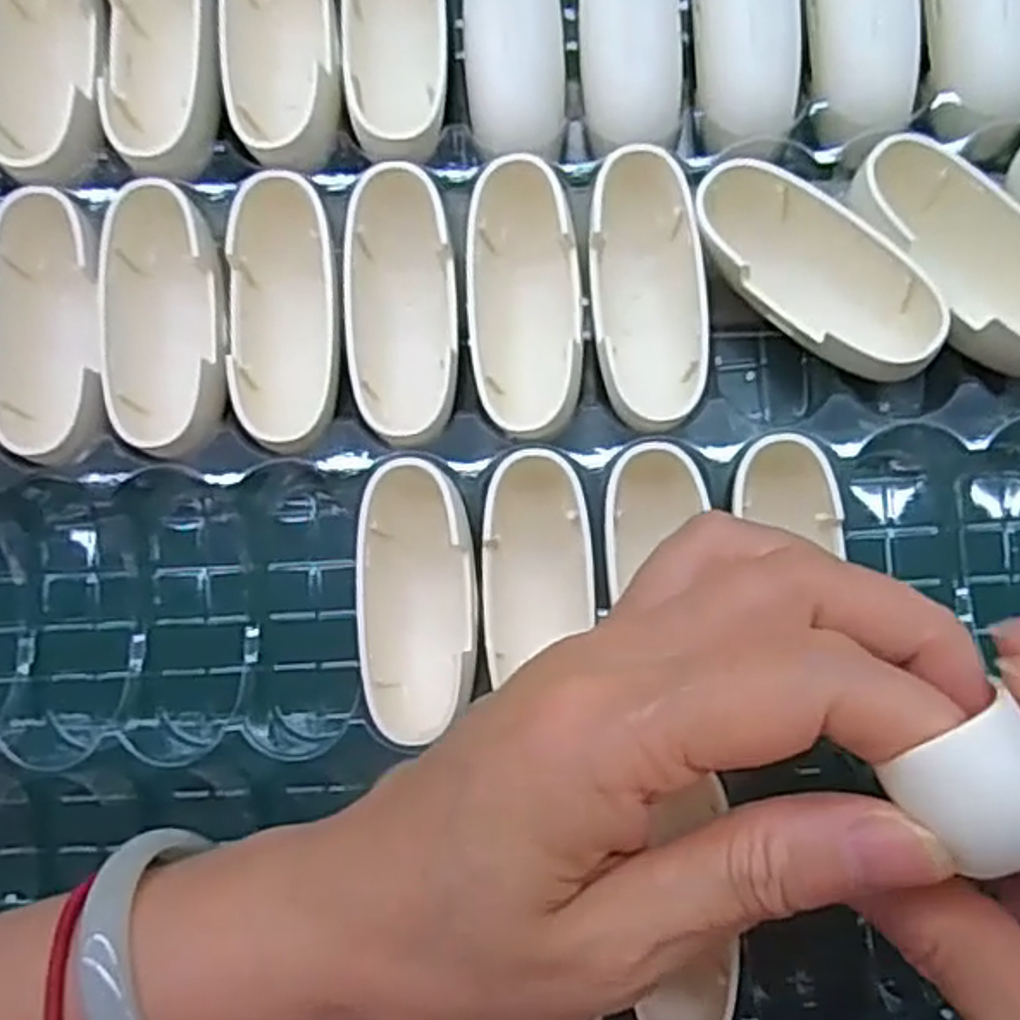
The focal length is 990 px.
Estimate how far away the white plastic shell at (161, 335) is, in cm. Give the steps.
Endpoints: (157, 179), (163, 459)
Actual span ≈ 7.3 cm
Apparent span = sqrt((163 - 157)^2 + (459 - 179)^2) = 280 px
Distance from the camera = focal length * actual span / apparent span = 990 * 7.3 / 280 = 25.8 cm
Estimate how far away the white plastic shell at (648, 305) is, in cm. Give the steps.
Endpoints: (638, 144), (656, 433)
Actual span ≈ 7.5 cm
Apparent span = sqrt((656 - 638)^2 + (433 - 144)^2) = 290 px
Distance from the camera = focal length * actual span / apparent span = 990 * 7.5 / 290 = 25.6 cm
